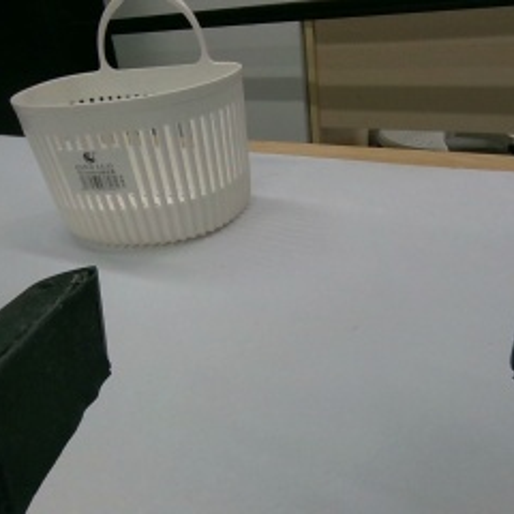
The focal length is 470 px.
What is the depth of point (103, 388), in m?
0.211
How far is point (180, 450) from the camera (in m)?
0.179
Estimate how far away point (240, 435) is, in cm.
18.2
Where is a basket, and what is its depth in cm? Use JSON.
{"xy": [138, 170], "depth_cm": 28.8}
